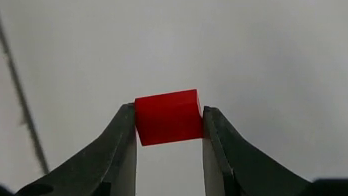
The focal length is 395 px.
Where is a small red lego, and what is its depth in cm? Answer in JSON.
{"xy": [167, 116], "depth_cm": 14.0}
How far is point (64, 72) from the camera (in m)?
0.466
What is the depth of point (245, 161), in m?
0.092
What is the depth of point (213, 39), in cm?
39.3
